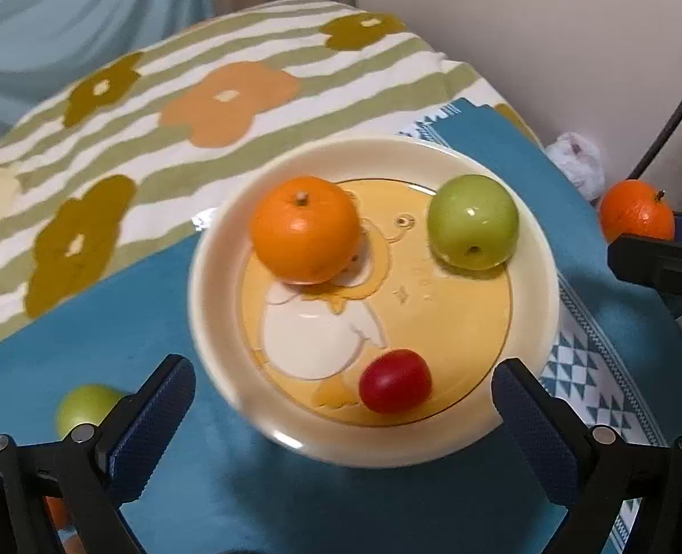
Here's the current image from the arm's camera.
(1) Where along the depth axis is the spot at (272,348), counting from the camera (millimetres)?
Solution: 188 mm.
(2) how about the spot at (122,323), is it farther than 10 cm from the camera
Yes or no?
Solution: Yes
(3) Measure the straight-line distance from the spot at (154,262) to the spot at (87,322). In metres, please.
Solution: approx 0.071 m
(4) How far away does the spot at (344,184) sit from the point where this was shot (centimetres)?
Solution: Around 23.8 cm.
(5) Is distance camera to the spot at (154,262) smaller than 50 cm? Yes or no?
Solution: Yes
